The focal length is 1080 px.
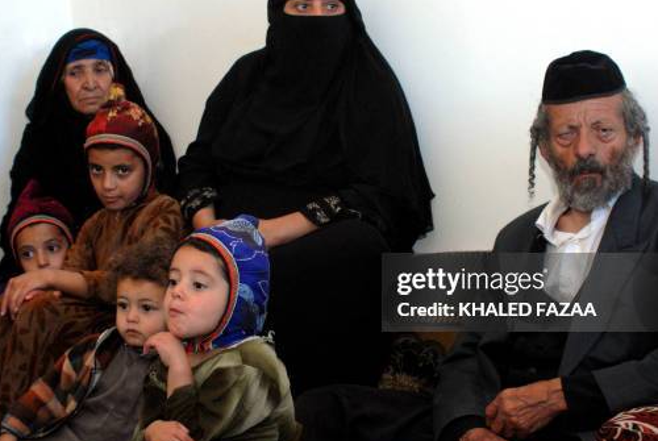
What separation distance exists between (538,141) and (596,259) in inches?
17.3

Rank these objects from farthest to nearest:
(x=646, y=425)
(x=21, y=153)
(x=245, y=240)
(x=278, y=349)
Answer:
(x=21, y=153) > (x=278, y=349) > (x=245, y=240) > (x=646, y=425)

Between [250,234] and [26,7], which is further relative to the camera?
[26,7]

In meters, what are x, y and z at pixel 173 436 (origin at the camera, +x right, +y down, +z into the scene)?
(-0.35, 0.49, 2.44)

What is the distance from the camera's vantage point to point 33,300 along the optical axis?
11.3 ft

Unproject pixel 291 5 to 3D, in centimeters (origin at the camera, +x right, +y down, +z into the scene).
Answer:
(-13, -75, 377)

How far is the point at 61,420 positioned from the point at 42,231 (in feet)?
3.75

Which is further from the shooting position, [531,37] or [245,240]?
[531,37]

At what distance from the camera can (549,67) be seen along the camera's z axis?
299cm

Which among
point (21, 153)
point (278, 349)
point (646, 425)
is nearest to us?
point (646, 425)

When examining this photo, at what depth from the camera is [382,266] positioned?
11.1 feet

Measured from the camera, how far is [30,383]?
341 cm

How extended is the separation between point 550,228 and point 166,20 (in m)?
2.45

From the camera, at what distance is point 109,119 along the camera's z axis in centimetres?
375

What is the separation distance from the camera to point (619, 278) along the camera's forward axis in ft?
8.85

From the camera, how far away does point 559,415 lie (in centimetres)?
260

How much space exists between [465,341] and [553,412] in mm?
448

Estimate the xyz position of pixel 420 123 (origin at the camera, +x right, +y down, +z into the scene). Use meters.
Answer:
(0.33, -0.35, 3.87)

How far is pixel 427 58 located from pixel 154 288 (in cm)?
143

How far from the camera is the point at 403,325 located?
3.59 m

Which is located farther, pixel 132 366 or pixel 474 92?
pixel 474 92

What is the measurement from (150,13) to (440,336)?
7.00 feet

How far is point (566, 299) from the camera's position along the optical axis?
2.82 meters
